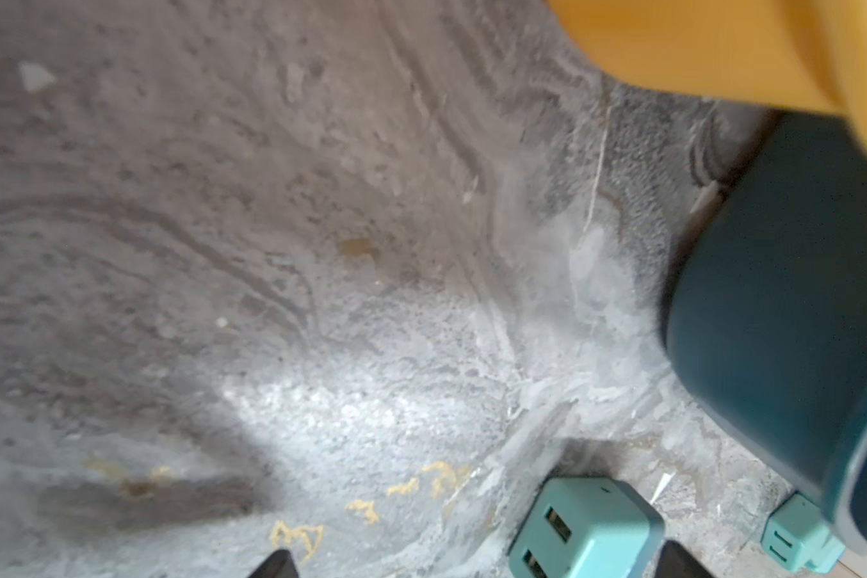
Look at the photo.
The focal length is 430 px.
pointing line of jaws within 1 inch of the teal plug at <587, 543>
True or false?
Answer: false
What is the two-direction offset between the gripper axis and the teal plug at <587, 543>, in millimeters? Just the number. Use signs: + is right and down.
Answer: (36, 37)
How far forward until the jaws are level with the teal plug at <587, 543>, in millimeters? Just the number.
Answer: 32
